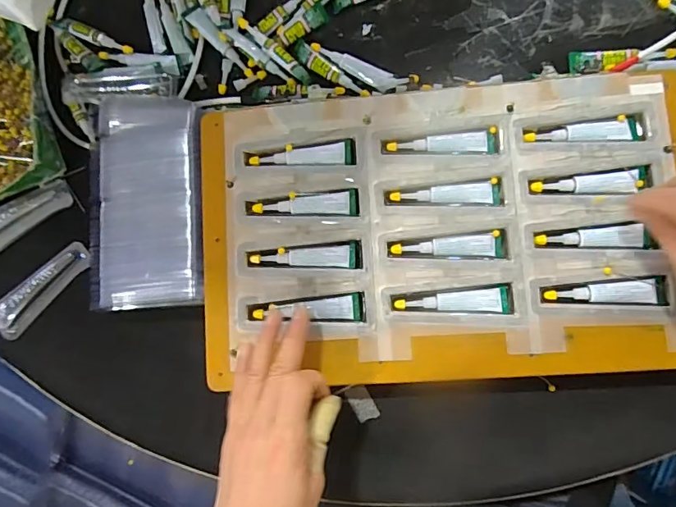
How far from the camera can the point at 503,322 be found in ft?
1.159

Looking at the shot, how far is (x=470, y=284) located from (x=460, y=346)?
48 mm

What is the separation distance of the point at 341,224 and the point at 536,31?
253 mm

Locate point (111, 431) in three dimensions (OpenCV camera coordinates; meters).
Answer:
(-0.197, 0.156, 0.424)

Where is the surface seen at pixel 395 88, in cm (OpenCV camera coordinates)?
(5.2, -14.8, 42.6)

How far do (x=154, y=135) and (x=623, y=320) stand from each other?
0.423 m

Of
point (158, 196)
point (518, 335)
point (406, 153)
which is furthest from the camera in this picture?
point (158, 196)

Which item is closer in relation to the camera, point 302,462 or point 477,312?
point 302,462

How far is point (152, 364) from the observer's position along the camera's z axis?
1.421 ft

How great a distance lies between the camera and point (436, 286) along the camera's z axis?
1.191 feet

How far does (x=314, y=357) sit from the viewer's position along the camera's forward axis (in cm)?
36.3

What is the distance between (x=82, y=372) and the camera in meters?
0.438

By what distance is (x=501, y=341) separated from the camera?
0.352 m

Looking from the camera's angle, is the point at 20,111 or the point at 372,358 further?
the point at 20,111

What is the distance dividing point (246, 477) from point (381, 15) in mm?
402

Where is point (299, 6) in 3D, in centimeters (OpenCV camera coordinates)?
(-3.6, -23.1, 44.6)

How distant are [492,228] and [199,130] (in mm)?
258

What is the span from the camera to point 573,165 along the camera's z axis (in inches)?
14.29

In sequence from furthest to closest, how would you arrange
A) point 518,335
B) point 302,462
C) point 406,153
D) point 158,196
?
point 158,196 > point 406,153 > point 518,335 > point 302,462

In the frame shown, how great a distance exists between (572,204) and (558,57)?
0.151 meters

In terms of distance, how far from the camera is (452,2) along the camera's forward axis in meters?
0.437

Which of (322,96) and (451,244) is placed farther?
(322,96)

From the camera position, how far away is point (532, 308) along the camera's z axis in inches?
13.82
